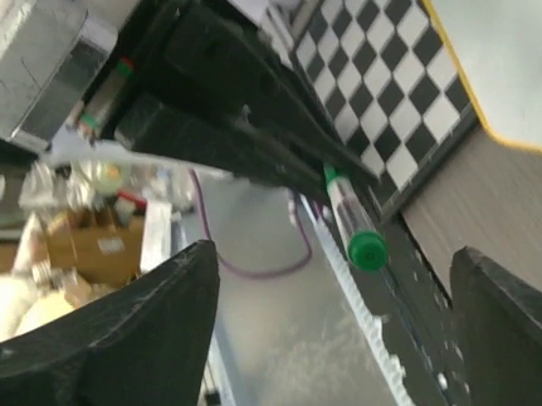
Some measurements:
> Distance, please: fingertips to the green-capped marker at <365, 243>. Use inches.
1.1in
